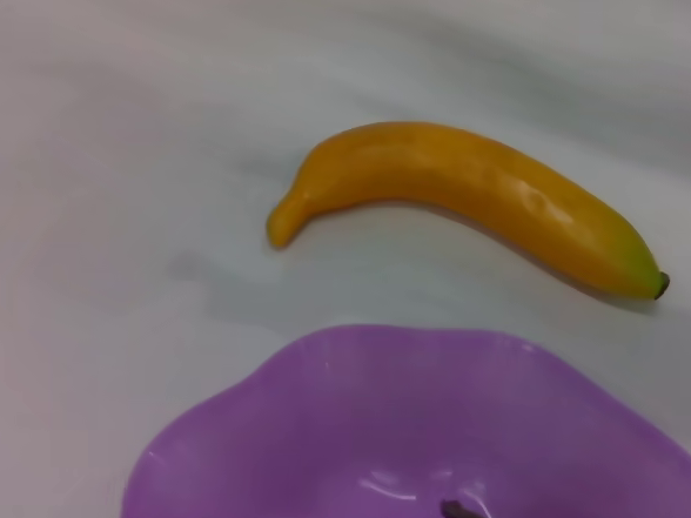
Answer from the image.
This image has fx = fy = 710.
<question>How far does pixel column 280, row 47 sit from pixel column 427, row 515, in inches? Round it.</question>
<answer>13 in</answer>
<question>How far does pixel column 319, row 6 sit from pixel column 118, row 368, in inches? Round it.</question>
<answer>12 in</answer>
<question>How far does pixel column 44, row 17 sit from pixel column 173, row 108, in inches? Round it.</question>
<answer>5 in</answer>
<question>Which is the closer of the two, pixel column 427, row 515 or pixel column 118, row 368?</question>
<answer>Pixel column 427, row 515</answer>
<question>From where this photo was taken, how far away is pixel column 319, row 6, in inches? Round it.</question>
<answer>21 in</answer>
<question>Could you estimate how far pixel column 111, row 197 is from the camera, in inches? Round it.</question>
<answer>16 in</answer>
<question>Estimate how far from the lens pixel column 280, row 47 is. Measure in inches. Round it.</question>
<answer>20 in</answer>
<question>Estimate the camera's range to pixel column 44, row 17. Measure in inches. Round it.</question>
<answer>20 in</answer>
